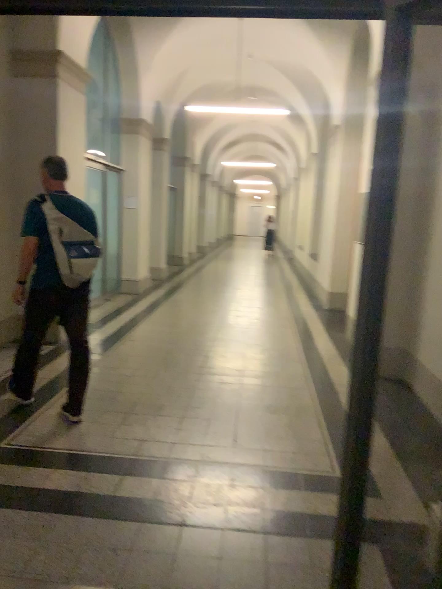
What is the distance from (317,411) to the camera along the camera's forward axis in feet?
12.2

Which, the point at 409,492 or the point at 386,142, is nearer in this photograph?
the point at 386,142

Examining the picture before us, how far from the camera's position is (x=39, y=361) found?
4.55 m

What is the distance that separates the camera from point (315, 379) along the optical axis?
444 centimetres

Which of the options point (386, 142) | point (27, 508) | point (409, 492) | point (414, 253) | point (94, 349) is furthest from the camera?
point (94, 349)

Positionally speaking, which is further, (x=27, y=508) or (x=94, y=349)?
(x=94, y=349)

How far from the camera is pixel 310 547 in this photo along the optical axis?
2.21m

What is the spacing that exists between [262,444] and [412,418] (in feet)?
4.26

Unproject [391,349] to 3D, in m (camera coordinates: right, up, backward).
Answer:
(1.64, -0.59, -4.68)

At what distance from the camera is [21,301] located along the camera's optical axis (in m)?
3.38

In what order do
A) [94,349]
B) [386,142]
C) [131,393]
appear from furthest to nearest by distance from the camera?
[94,349] → [131,393] → [386,142]

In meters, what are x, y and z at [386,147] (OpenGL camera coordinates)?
(0.52, 0.44, -1.52)

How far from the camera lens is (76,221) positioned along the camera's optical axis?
3365 mm

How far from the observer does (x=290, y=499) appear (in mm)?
2578

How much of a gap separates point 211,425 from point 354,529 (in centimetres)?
173

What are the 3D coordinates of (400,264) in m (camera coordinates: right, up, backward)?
(1.70, 0.22, -4.61)

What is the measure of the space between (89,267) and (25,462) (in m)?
1.33

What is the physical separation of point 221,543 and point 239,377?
2.24 metres

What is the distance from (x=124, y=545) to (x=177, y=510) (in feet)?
1.14

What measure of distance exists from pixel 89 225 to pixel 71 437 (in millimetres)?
1439

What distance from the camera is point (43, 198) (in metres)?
3.30

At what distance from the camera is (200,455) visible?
9.78 feet

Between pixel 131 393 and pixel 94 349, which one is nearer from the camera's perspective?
pixel 131 393
